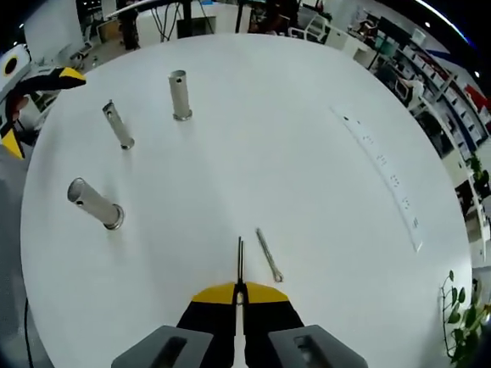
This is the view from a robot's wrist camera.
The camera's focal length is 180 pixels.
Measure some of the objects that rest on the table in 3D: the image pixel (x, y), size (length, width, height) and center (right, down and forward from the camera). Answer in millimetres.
- silver metal cylinder: [80, 192]; [22, 19, 66]; [-122, 16, 112] mm

